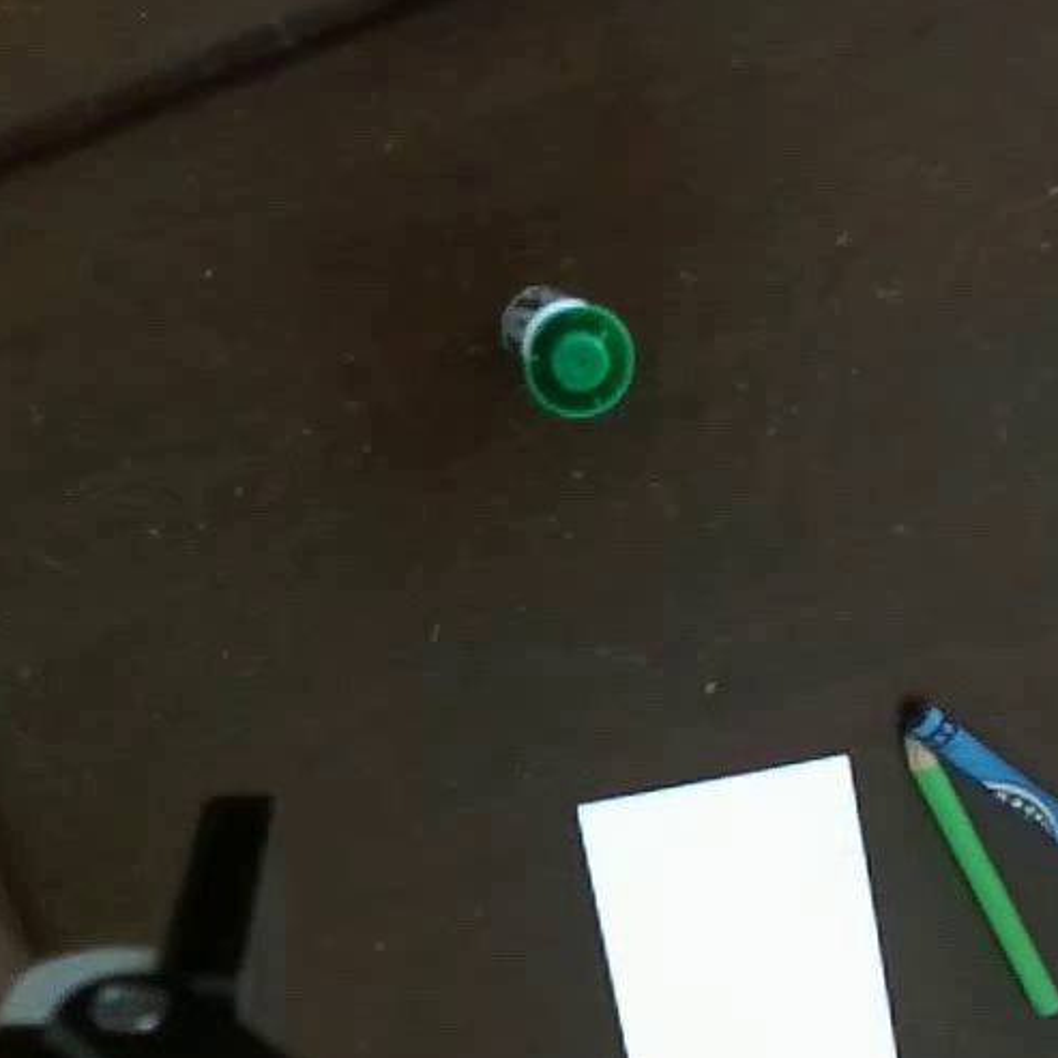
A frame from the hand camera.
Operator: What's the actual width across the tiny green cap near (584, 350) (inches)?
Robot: About 0.7in.
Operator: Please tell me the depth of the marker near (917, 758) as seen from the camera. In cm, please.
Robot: 39.8cm from the camera.
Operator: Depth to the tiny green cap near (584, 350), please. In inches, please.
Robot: It's about 10.3in away.
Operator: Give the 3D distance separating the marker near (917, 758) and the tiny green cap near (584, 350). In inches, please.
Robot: About 7.3in apart.
